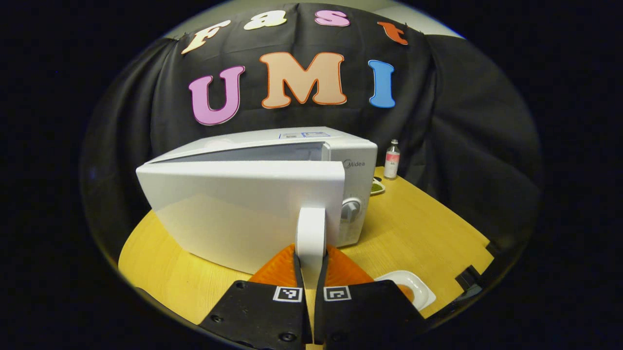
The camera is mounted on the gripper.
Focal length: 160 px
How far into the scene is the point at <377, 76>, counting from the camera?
506 millimeters.

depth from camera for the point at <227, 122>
562 millimeters.

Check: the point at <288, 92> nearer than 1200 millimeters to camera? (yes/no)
Yes.

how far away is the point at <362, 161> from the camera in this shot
205 millimeters.

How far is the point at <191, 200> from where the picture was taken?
138 millimeters.

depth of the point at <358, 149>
197 millimeters.

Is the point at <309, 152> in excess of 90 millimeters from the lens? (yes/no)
Yes.

